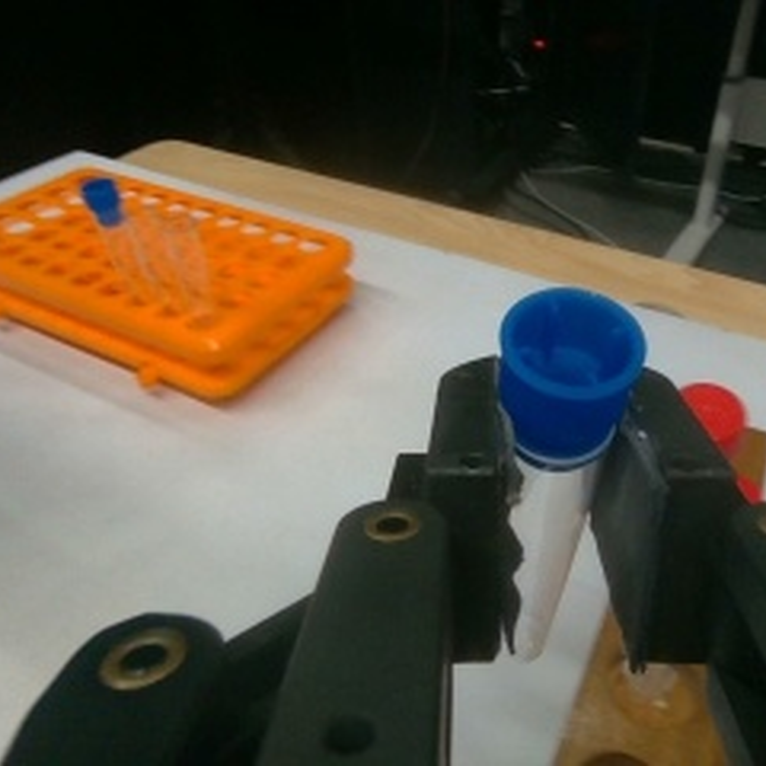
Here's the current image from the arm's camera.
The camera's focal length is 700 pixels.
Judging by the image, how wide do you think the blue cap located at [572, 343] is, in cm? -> Close to 1.3cm.
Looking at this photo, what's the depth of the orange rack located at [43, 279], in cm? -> Its depth is about 38.9cm.
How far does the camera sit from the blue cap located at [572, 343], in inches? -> It's 2.9in away.
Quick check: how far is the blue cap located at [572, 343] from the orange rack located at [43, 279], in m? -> My estimate is 0.411m.
